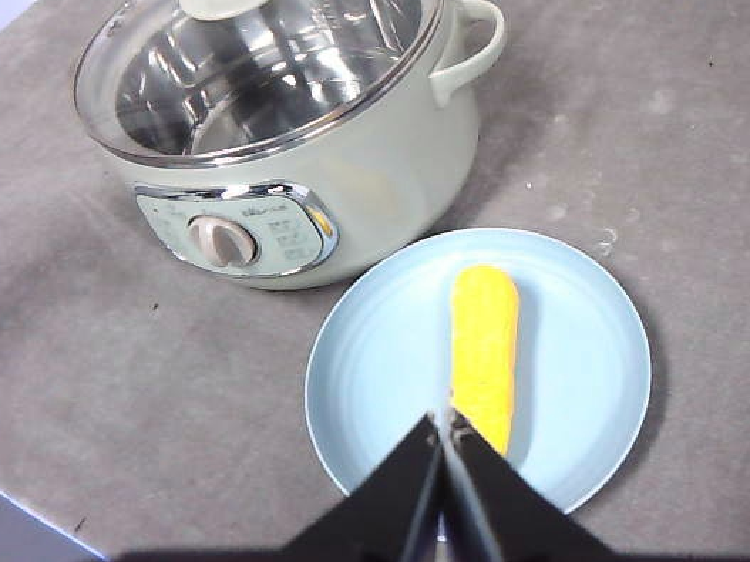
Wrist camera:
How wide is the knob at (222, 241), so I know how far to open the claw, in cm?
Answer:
3.9 cm
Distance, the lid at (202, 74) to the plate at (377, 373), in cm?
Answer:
26.8 cm
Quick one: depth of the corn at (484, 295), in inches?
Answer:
14.8 in
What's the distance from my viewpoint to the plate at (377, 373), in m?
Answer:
0.400 m
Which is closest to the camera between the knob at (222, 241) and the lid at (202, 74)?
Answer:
the knob
